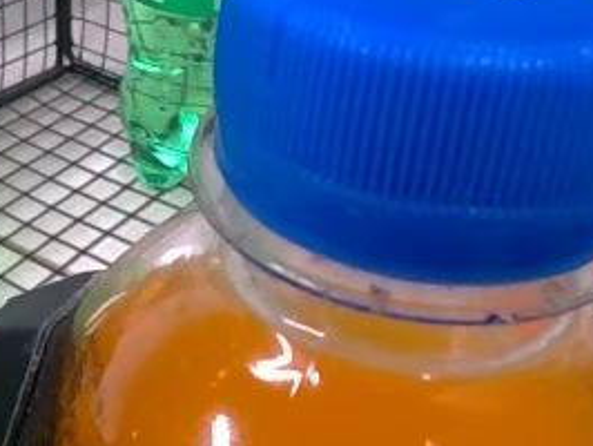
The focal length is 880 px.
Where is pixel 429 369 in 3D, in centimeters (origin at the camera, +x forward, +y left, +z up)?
(6.3, -0.9, -1.0)

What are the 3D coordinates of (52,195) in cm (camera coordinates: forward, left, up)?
(31.1, 8.8, 1.0)

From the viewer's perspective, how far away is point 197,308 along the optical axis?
0.223 feet

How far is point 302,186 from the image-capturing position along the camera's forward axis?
0.057m

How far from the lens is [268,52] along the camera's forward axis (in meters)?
0.055

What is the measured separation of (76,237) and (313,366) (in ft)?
0.788

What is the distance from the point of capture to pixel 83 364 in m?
0.073

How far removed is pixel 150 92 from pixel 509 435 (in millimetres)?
240

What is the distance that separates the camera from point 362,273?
59 mm

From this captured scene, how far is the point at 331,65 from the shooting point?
5.3 cm

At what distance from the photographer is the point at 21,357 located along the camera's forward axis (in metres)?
0.073

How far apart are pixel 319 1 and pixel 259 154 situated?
1.0 centimetres

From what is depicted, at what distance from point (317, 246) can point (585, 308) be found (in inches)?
0.91

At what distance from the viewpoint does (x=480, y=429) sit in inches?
2.52

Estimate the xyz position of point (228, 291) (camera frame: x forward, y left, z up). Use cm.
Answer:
(6.7, 0.5, -0.5)

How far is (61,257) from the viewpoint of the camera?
0.926ft
